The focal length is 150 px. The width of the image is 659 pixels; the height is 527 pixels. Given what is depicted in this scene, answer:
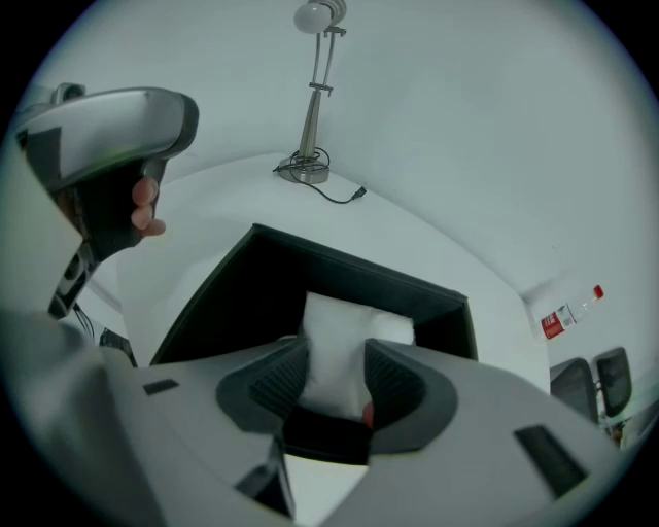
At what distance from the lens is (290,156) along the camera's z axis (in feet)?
1.412

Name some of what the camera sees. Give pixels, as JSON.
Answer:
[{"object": "black box", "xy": [247, 283]}, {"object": "tissues", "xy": [355, 321]}]

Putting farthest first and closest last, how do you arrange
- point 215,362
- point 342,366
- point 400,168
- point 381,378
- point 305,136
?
point 400,168 → point 305,136 → point 342,366 → point 381,378 → point 215,362

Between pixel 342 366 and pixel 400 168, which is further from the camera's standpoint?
pixel 400 168

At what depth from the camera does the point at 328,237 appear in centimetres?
27.8

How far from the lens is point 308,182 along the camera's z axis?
1.290ft

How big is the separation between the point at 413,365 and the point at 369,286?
69mm

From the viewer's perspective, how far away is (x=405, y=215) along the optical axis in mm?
395

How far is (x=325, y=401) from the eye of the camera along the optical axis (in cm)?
9.5

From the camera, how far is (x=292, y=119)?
0.492 meters

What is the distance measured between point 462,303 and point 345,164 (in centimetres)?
53.4

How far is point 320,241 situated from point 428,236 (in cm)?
28.1

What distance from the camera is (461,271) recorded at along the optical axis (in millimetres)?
301

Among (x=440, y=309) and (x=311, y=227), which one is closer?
(x=440, y=309)

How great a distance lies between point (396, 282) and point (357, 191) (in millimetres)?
340

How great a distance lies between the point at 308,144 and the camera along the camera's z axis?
14.10 inches

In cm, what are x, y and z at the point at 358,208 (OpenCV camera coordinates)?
(6.4, -13.2, 36.4)

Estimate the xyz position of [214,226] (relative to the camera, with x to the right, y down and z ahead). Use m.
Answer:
(-0.211, -0.064, 0.237)
